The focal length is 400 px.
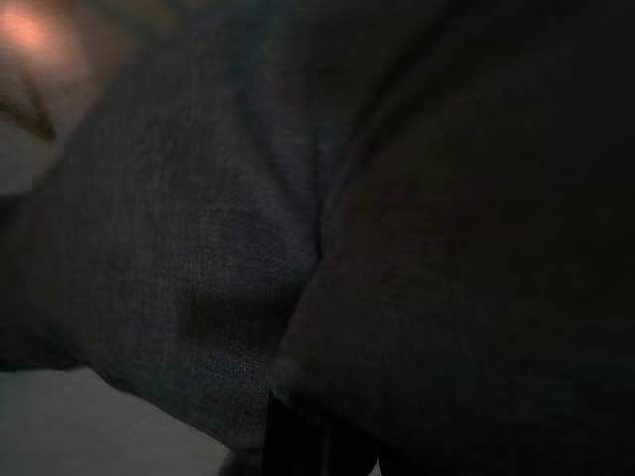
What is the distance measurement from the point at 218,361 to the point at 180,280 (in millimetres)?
19

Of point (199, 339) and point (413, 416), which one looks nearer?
point (413, 416)

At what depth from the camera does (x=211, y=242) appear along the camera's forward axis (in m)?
0.083

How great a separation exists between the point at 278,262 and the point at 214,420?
3.7 centimetres

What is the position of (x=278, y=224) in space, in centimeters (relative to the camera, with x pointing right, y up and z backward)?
(-0.8, 0.2, -8.2)

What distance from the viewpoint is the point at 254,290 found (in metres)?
0.081

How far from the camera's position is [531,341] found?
0.191 ft

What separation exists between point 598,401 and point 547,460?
1.1cm

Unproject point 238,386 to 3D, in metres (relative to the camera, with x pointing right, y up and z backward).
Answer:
(-0.016, -0.031, -0.082)

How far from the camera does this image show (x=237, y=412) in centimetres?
8.3

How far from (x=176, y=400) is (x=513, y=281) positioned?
7.2cm

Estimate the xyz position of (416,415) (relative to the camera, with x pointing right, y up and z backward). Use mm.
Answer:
(15, -27, -60)

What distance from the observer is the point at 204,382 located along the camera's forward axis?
0.083m

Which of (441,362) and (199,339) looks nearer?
(441,362)

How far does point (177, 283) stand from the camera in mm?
85

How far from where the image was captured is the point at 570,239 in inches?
2.44

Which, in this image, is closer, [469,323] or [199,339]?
[469,323]

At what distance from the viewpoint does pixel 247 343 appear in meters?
0.082

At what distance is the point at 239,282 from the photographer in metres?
0.082
